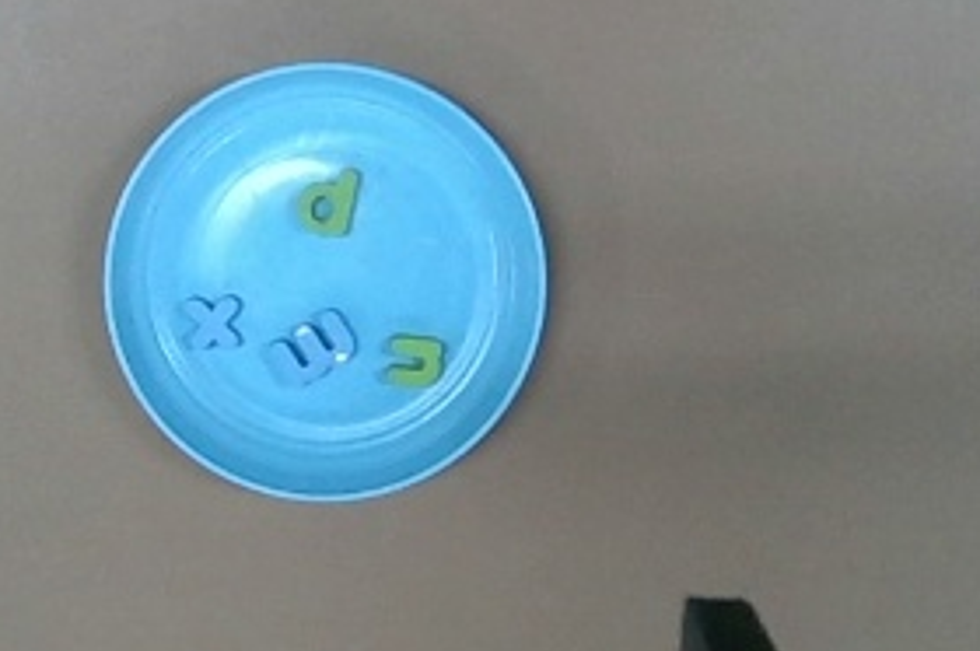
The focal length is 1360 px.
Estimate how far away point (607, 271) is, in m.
0.637
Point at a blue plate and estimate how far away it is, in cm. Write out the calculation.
Location: (327, 260)
Edges: (106, 281), (544, 281)
Size in pixels = 544 − 106 = 438 px
Physical size ≈ 19.9 cm
Distance = focal length × physical size / size in pixels = 1360 × 19.9 / 438 = 61.8 cm
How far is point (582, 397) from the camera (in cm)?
64.0
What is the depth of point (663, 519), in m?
0.644
